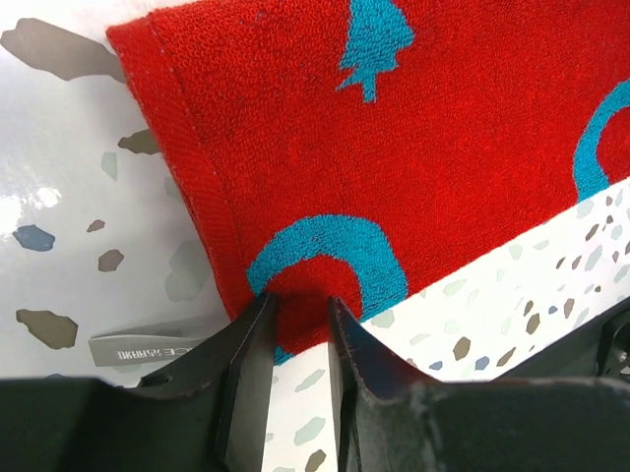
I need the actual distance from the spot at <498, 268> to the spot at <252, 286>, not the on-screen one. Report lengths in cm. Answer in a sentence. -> The real-world distance between the spot at <498, 268> and the spot at <252, 286> is approximately 15.5 centimetres.
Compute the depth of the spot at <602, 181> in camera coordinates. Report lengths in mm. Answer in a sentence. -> From the lens, the spot at <602, 181> is about 206 millimetres away.
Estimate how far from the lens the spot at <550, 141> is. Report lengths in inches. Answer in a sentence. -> From the viewpoint of this photo, the spot at <550, 141> is 7.0 inches away.
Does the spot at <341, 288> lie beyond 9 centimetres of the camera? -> Yes.
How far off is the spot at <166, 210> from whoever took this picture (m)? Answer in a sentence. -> Along the camera's viewing axis, the spot at <166, 210> is 0.124 metres out.
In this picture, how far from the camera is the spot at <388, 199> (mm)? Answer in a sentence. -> The depth of the spot at <388, 199> is 148 millimetres.
